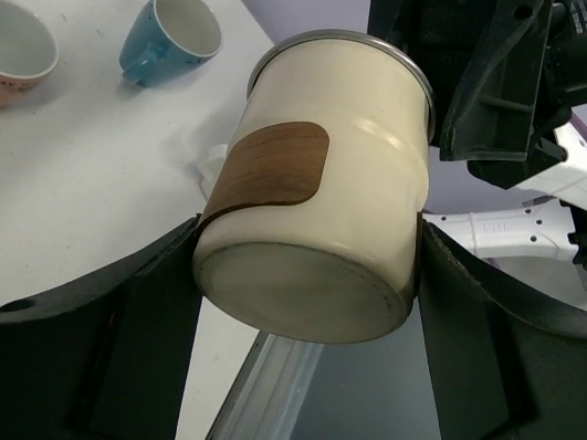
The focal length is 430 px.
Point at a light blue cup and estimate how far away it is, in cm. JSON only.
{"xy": [150, 50], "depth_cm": 43.1}
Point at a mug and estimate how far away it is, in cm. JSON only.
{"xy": [18, 50], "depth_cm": 35.5}
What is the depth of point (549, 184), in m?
0.379
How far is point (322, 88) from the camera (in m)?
0.132
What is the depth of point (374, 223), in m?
0.108
